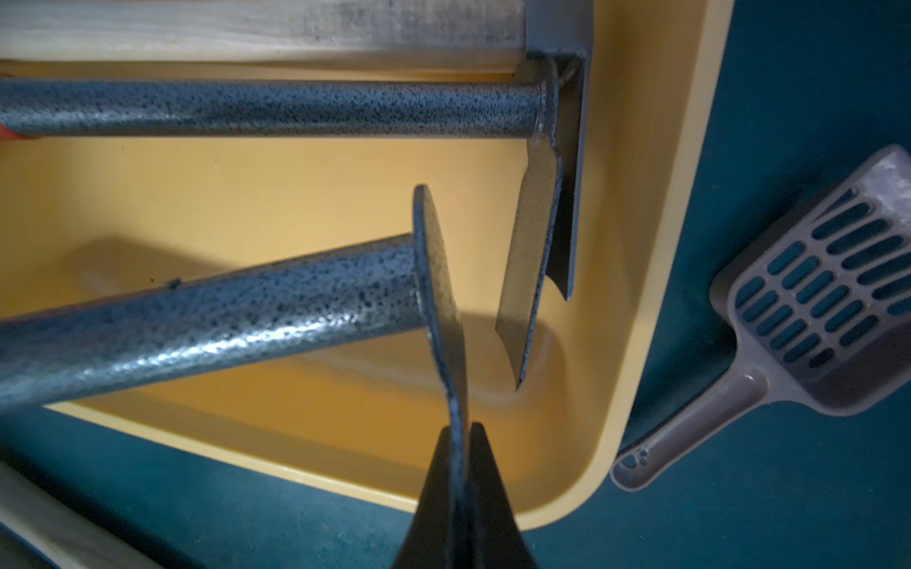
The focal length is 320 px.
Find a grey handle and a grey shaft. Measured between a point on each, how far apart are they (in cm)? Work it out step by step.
Grey handle: pixel (738, 392), depth ≈ 16.3 cm
Grey shaft: pixel (137, 113), depth ≈ 12.0 cm
Difference in the image plane ≈ 28.8 cm
Depth difference = 16.3 - 12.0 = 4.3 cm
Total distance = √(difference in the image plane² + depth difference²) = √(28.8² + 4.3²) = 29.1 cm
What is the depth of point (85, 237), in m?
0.204
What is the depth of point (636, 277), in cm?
12.5
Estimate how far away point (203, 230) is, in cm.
20.6
